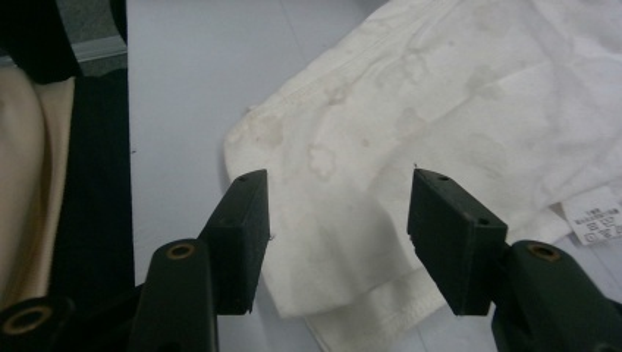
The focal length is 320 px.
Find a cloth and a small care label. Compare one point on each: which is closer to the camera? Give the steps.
Cloth: at (454, 94), depth ≈ 18.2 cm
Small care label: at (597, 223), depth ≈ 15.2 cm
Depths: 15.2 < 18.2
Answer: small care label
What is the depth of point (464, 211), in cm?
7.2
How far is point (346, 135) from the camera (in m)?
0.172
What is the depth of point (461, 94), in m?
0.182
